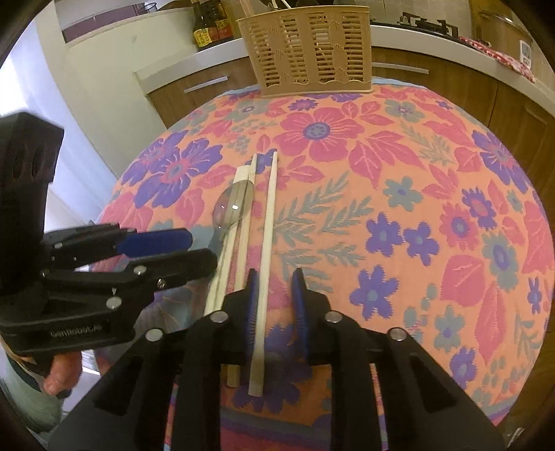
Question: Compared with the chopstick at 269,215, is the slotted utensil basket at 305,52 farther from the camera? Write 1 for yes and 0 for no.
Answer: 1

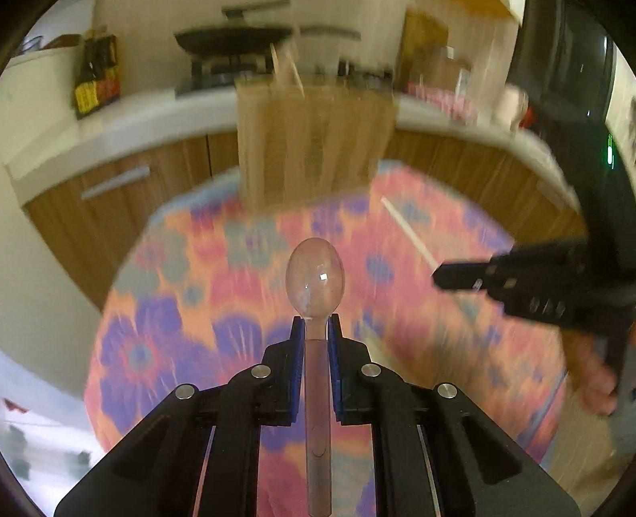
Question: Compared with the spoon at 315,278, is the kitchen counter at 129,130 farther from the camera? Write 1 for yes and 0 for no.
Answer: 1

